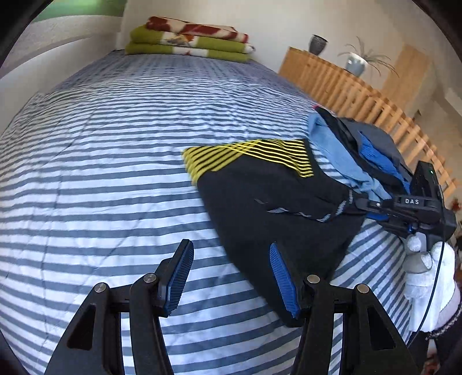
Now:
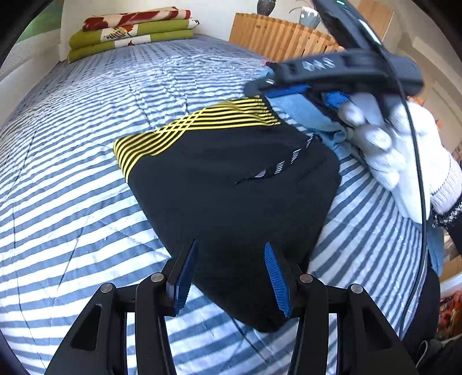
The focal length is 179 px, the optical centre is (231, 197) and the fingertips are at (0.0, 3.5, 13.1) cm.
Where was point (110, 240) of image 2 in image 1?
[174, 229]
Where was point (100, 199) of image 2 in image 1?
[168, 192]
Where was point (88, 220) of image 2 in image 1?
[152, 207]
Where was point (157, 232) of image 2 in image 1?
[218, 233]
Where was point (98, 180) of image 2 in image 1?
[167, 176]
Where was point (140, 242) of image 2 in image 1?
[203, 237]
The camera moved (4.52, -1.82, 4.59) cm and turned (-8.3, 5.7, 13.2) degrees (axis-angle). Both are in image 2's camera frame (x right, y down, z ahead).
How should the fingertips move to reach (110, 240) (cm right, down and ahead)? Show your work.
Same point in image 1: (174, 229)
Lens distortion: too large to triangulate
Depth ~ 14.6 cm
Right of the camera ~ -12.2 cm
Down from the camera ~ 4.3 cm
Offset = (right, down, depth) - fingertips = (-12.2, 4.3, 14.6) - (0.0, 3.5, 13.1) = (-12.2, 0.8, 1.5) cm
Is that point where the fingertips would close? no
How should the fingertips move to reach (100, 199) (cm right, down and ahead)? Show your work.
Same point in image 1: (168, 192)
Lens distortion: too large to triangulate
Depth ~ 16.5 cm
Right of the camera ~ -15.1 cm
Down from the camera ~ 0.2 cm
Offset = (right, down, depth) - fingertips = (-15.1, 0.2, 16.5) - (0.0, 3.5, 13.1) = (-15.1, -3.3, 3.4) cm
Is that point where the fingertips would close? no
